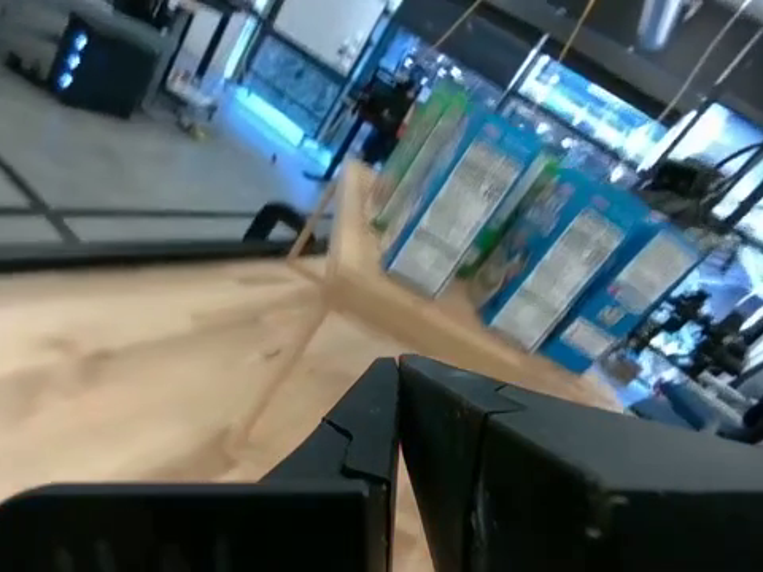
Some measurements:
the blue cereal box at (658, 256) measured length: 116 mm
